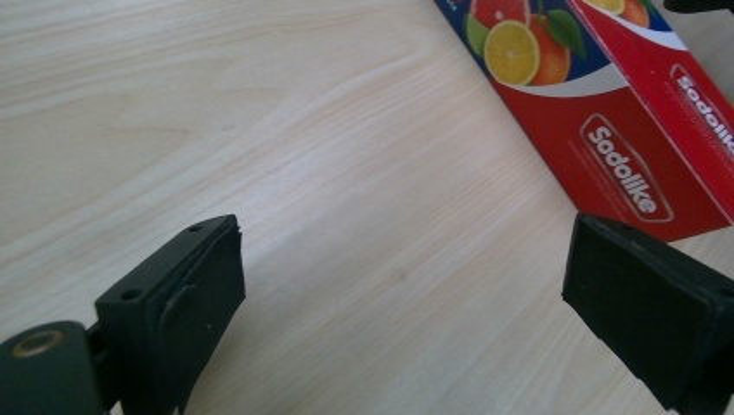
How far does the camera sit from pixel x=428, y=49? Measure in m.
0.191
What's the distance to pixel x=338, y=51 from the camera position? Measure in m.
0.171
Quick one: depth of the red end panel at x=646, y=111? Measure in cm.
15.1
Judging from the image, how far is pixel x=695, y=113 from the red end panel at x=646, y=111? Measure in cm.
2.8
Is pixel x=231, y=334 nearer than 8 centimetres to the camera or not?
Nope
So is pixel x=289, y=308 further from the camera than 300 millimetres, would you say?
Nope
